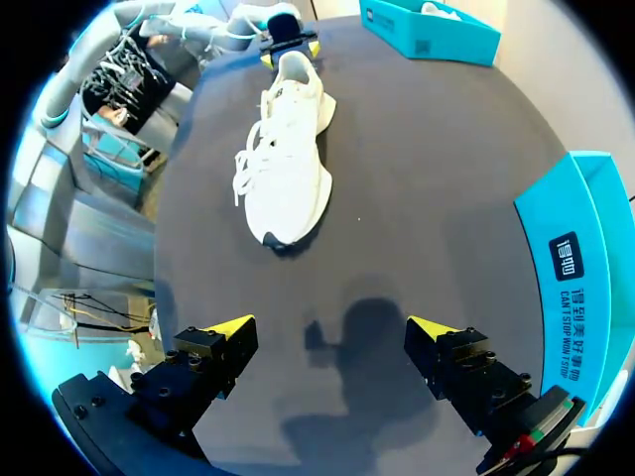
<question>What's the distance to the shoe at x=286, y=165 from the camera position, in cm? Roughly is fine. Reply in plain English.</question>
<answer>About 22 cm from the camera.</answer>
<question>Q: distance between the spot at x=388, y=221 and the shoe at x=286, y=165, in cm? Roughly is fine. Reply in plain English.</question>
<answer>Somewhere around 14 cm.</answer>
<question>What's the depth of the spot at x=367, y=222 in this frame, in cm? Roughly is fine. Reply in plain English.</question>
<answer>25 cm or so.</answer>
